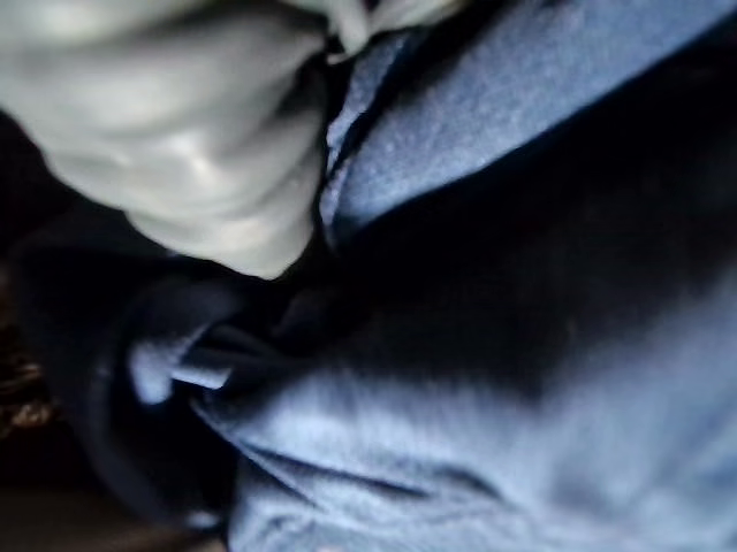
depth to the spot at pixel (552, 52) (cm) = 6.3
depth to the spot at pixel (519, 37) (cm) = 6.2
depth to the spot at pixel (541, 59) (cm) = 6.4
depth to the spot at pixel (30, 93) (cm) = 5.1
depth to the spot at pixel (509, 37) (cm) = 6.2
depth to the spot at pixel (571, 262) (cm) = 6.9
